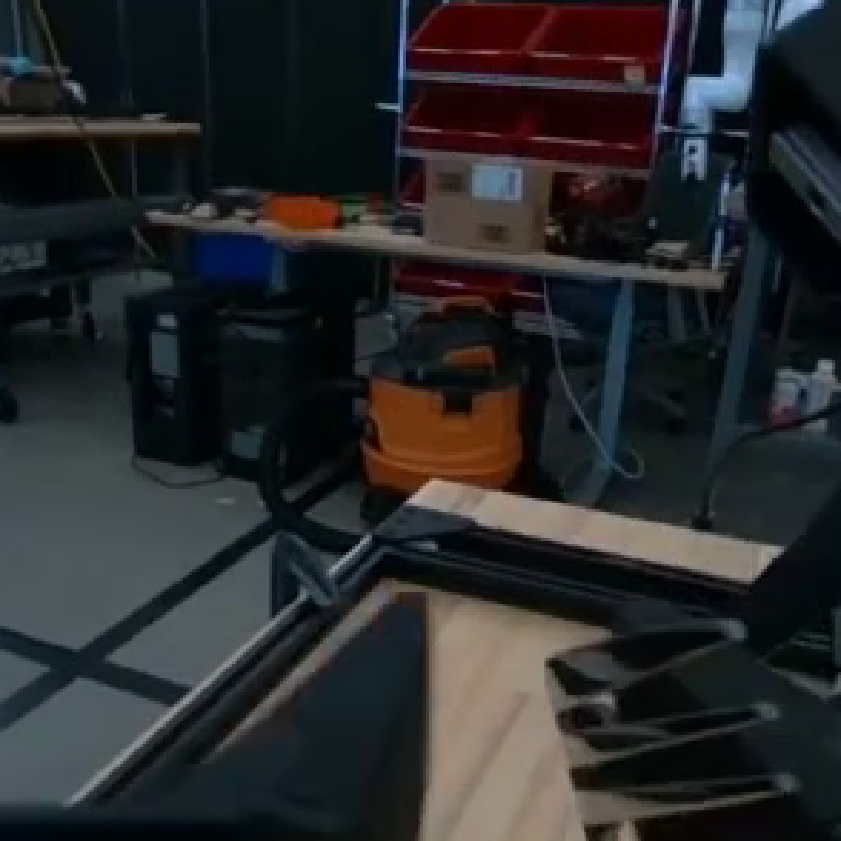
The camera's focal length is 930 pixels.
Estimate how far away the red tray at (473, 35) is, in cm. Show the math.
Actual span ≈ 51.5 cm
Opposite edges: (413, 38), (530, 38)
Apparent span = 530 - 413 = 117 px
Depth = focal length · actual span / apparent span = 930 · 51.5 / 117 = 409.4 cm
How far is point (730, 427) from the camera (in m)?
2.675
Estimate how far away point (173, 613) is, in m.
2.192
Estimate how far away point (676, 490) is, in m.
2.935
